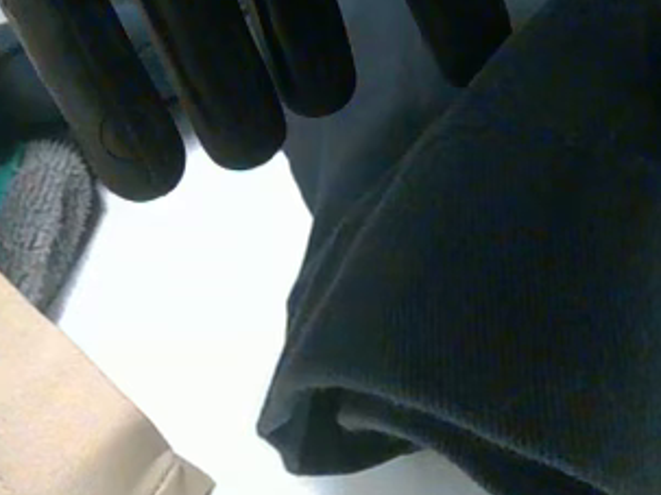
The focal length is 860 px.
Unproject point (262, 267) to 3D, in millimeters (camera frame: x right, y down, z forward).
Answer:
(-20, 6, 262)

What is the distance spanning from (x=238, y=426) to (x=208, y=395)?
1.9cm

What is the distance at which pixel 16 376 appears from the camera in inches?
8.16

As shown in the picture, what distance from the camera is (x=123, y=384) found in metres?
0.261

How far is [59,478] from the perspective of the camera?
7.48 inches

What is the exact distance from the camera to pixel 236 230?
284 mm

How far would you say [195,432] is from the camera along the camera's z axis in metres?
0.227

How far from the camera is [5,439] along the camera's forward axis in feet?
0.645

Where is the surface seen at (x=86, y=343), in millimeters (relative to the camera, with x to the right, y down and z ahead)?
(-80, 31, 290)

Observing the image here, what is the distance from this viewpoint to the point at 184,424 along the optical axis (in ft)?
0.760

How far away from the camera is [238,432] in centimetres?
21.8

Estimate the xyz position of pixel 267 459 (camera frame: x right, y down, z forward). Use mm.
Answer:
(-15, 50, 205)

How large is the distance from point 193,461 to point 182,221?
0.112 meters

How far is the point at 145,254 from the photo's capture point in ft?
1.018
